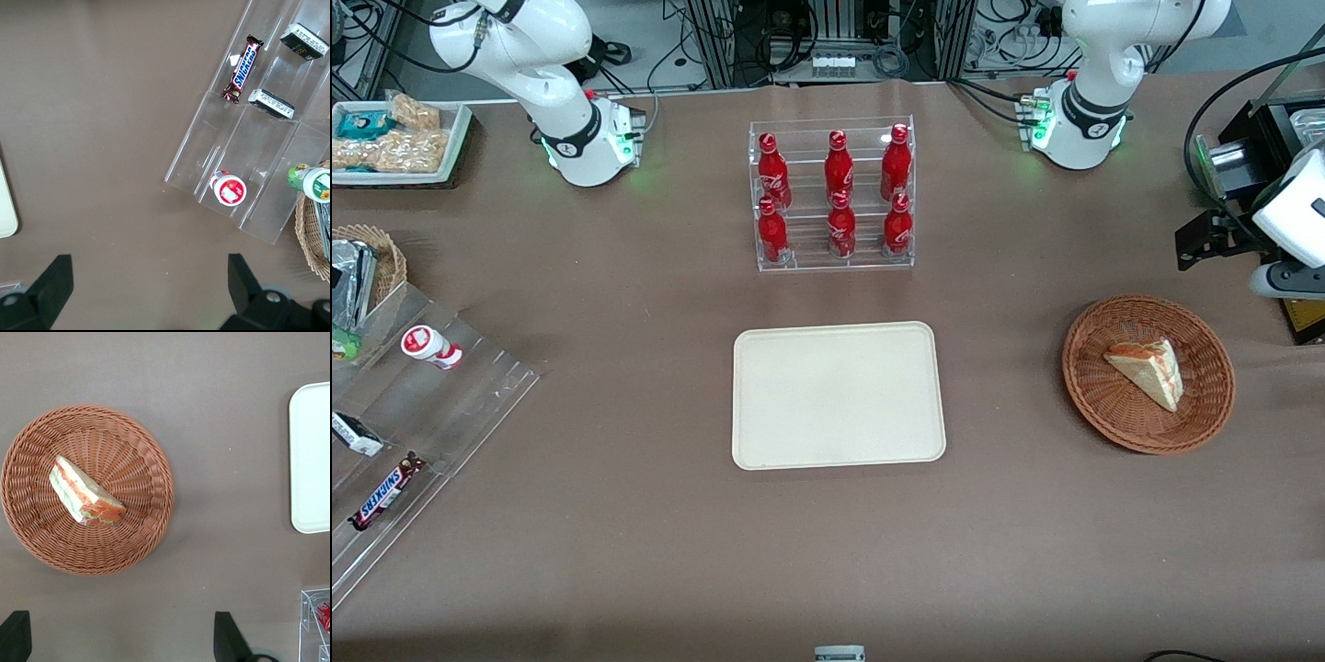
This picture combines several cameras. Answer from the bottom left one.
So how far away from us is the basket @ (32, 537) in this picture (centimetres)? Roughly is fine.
56
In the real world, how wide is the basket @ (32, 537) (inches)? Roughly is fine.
11
